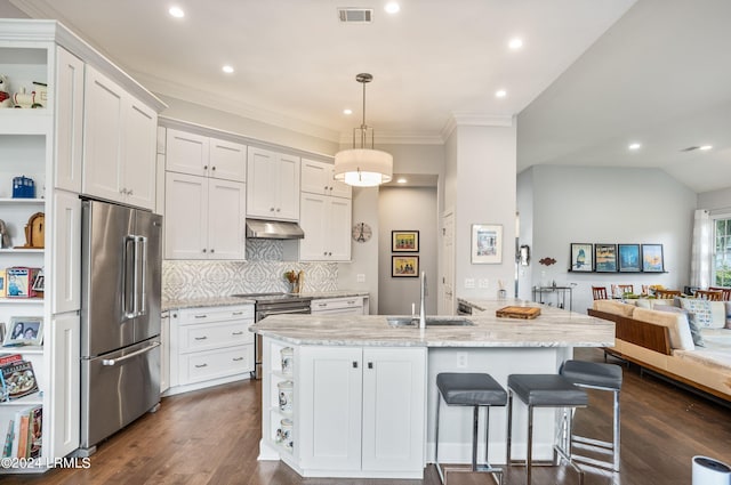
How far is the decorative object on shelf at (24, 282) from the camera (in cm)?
267.4
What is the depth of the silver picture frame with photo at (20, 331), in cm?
267.6
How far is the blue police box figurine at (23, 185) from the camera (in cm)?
268.4
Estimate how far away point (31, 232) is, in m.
2.70
